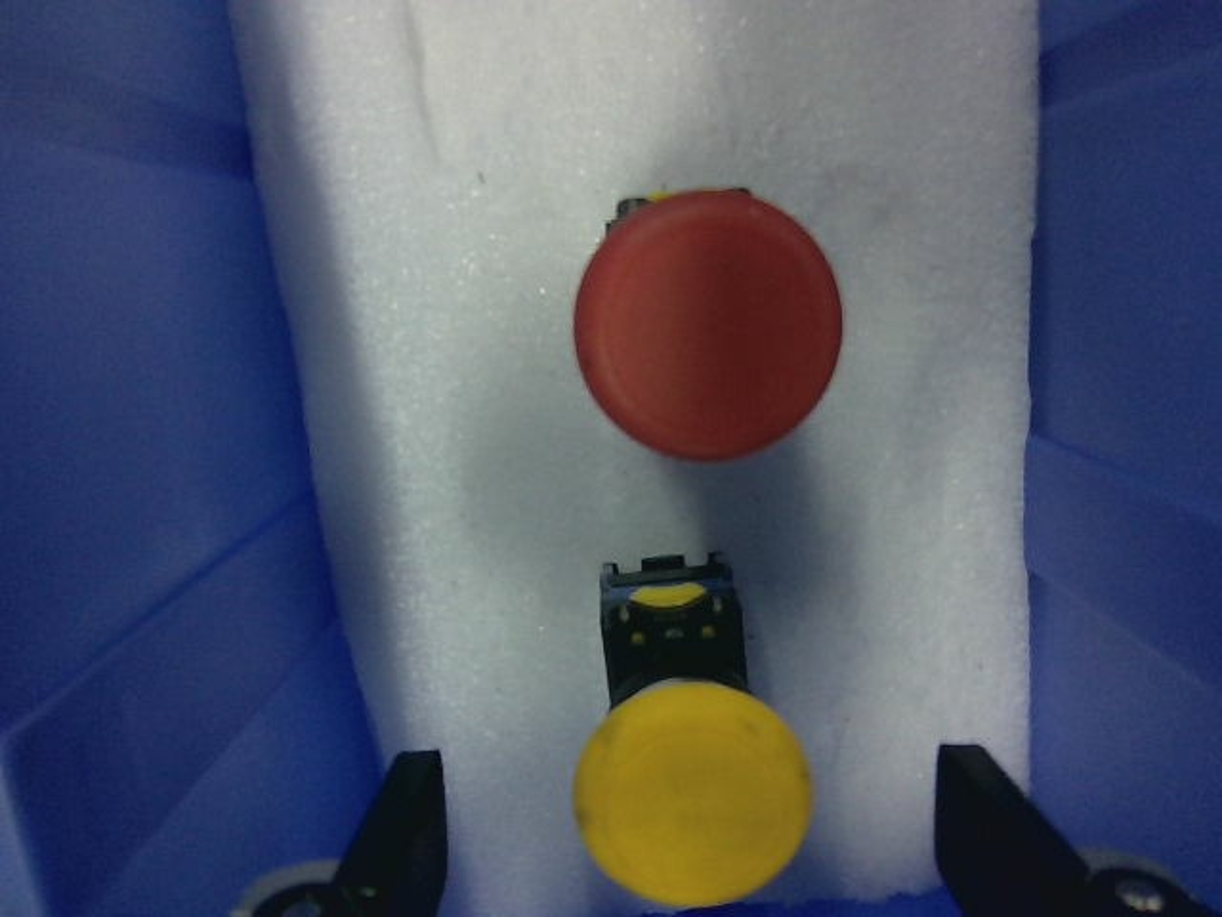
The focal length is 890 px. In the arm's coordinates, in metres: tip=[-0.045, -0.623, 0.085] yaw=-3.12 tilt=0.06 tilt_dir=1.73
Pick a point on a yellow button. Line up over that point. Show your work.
Yellow button: pixel (690, 793)
Spot straight below the gripper: (684, 779)
Error right in the image ≈ -0.001 m
Error up in the image ≈ 0.009 m
Image right, in the arm's axes = (cos(yaw), sin(yaw)) = (cos(-3.12), sin(-3.12)) = (-1.000, -0.022)
Image up, in the arm's axes = (-sin(yaw), cos(yaw)) = (0.022, -1.000)
Move = error right · image right + error up · image up = -0.001 · (-1.000, -0.022) + 0.009 · (0.022, -1.000) = (0.001, -0.009) m
Goal = tip + move = (-0.045, -0.623) + (0.001, -0.009) = (-0.044, -0.632) m
Length of the move = √(0.001² + (-0.009)²) = 0.009 m
Lined up before the move (within 0.02 m)? 0.009 < 0.02, so yes
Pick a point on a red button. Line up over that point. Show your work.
Red button: pixel (705, 348)
Spot straight below the gripper: (684, 779)
Error right in the image ≈ 0.002 m
Error up in the image ≈ 0.078 m
Image right, in the arm's axes = (cos(yaw), sin(yaw)) = (cos(-3.12), sin(-3.12)) = (-1.000, -0.022)
Image up, in the arm's axes = (-sin(yaw), cos(yaw)) = (0.022, -1.000)
Move = error right · image right + error up · image up = 0.002 · (-1.000, -0.022) + 0.078 · (0.022, -1.000) = (0.000, -0.078) m
Goal = tip + move = (-0.045, -0.623) + (0.000, -0.078) = (-0.045, -0.701) m
Length of the move = √(0.000² + (-0.078)²) = 0.078 m
Lined up before the move (within 0.02 m)? 0.078 ≥ 0.02, so no
